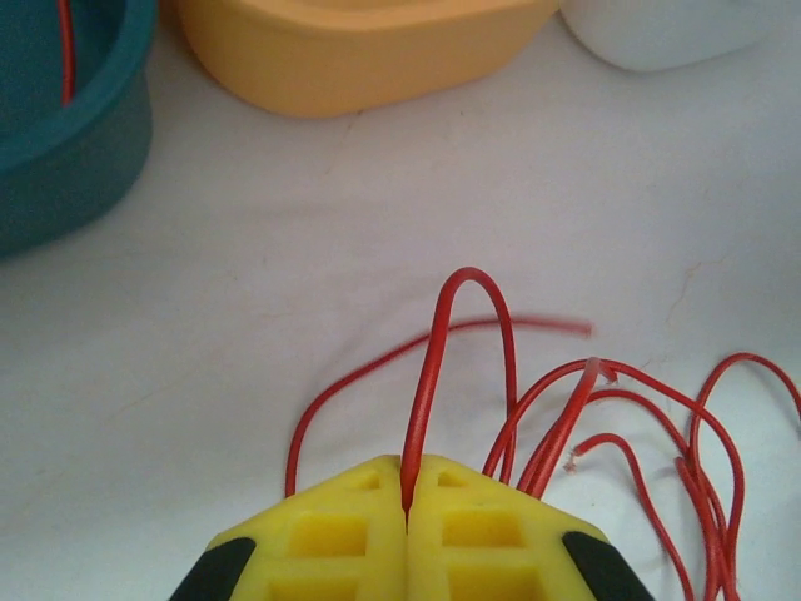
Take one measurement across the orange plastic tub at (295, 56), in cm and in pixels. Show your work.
Real span: about 11.6 cm
Edge pixels: (199, 58), (511, 58)
Span in pixels = 511 - 199 = 312 px
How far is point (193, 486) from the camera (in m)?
0.148
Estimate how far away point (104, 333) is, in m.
0.150
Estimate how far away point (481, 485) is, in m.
0.078
